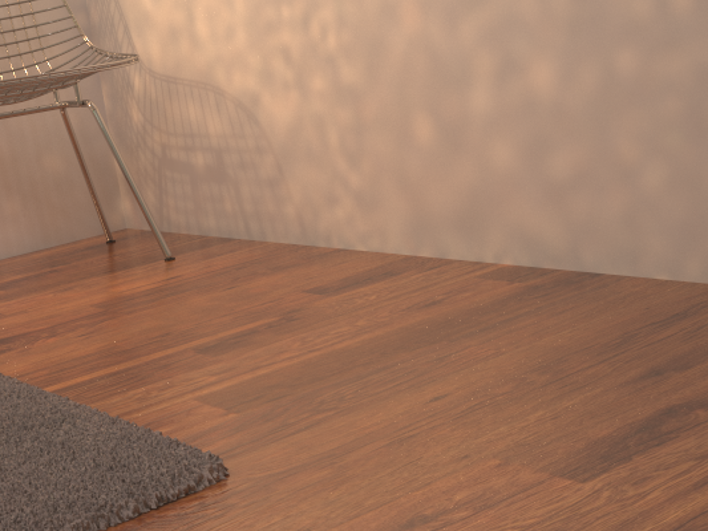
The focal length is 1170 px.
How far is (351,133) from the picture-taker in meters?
2.45

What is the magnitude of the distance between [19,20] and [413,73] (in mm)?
1298

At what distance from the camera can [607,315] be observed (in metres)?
1.77

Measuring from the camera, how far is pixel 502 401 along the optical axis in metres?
1.45

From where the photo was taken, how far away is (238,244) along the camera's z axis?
278 centimetres

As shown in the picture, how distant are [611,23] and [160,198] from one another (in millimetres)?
1532

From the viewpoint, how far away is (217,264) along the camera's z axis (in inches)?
101

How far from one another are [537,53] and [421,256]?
19.8 inches

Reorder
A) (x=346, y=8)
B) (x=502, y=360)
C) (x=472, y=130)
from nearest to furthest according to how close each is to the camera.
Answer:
(x=502, y=360) → (x=472, y=130) → (x=346, y=8)

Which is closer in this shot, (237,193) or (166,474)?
(166,474)

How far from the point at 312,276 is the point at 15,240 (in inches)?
44.8

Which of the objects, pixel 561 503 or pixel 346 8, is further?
pixel 346 8

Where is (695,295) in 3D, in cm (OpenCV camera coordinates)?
(51, 5, 182)

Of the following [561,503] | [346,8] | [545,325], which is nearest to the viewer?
[561,503]

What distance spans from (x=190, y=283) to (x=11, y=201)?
0.90 metres

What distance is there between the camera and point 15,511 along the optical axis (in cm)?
123

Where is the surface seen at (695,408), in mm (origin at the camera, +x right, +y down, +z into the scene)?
(378, 161, 1351)

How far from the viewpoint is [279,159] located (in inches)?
105

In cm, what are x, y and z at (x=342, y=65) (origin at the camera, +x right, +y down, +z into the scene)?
(-3, -40, 242)

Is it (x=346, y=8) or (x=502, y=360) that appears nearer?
(x=502, y=360)

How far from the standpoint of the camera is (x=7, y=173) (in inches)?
120

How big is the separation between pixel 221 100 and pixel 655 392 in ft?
5.29

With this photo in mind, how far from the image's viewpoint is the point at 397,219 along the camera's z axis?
2395 millimetres
